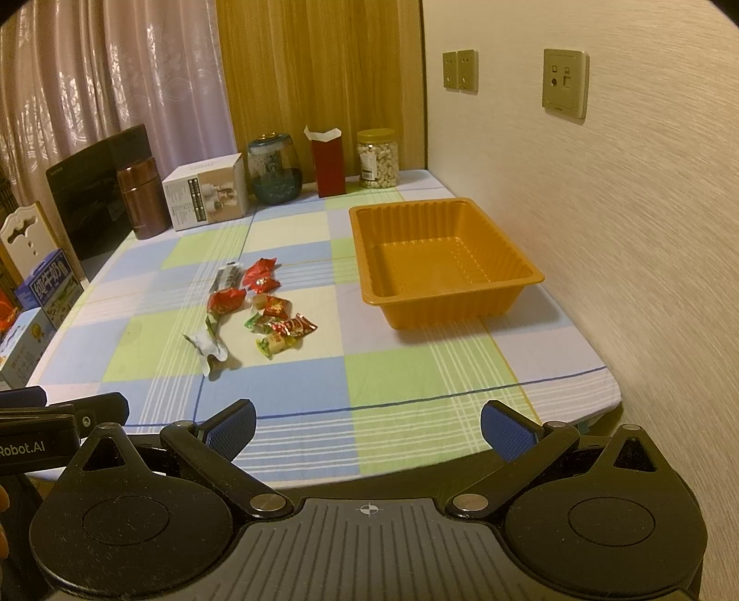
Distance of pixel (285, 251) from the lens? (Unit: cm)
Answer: Its depth is about 60.2 centimeters.
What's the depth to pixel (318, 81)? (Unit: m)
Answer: Its depth is about 0.712 meters.
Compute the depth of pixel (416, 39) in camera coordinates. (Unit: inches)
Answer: Looks like 26.3 inches.
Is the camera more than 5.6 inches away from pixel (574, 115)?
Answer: Yes
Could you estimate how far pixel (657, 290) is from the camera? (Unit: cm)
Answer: I'd say 25.0 centimeters.
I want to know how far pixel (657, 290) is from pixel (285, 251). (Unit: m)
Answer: 0.564 meters or so.
